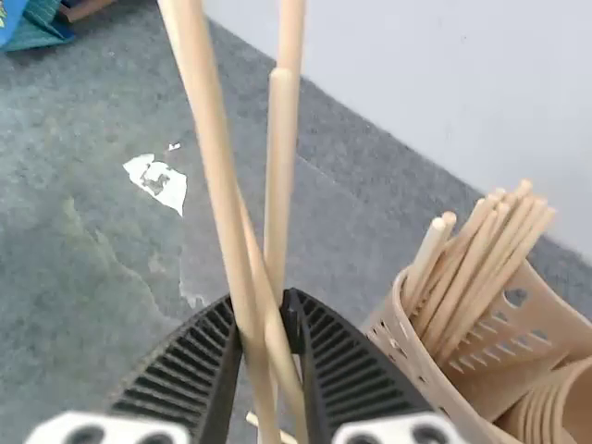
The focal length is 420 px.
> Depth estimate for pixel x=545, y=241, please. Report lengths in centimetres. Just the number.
41.0
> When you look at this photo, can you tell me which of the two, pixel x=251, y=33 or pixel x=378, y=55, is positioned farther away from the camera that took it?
pixel x=251, y=33
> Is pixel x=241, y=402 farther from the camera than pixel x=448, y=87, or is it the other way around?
pixel x=448, y=87
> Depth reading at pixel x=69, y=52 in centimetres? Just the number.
44.2
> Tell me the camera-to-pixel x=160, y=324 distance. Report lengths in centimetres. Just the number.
32.4
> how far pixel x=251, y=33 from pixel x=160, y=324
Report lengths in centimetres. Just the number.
33.2
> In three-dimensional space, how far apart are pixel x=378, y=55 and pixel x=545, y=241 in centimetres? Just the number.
24.4
